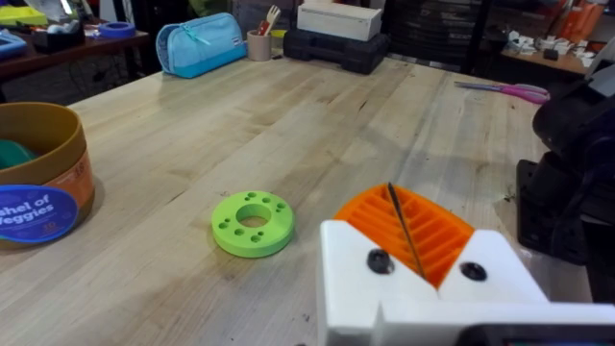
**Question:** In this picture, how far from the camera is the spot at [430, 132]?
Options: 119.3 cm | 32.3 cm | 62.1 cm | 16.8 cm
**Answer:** 62.1 cm

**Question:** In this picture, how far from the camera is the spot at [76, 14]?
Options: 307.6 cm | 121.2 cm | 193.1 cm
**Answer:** 121.2 cm

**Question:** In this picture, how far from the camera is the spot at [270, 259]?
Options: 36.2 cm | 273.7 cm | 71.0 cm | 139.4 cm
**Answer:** 36.2 cm

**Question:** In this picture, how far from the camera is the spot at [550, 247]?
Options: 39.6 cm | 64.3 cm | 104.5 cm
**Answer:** 39.6 cm

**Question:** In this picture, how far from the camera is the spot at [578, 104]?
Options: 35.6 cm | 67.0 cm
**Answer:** 35.6 cm

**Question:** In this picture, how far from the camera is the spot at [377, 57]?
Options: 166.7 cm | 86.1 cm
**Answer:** 86.1 cm

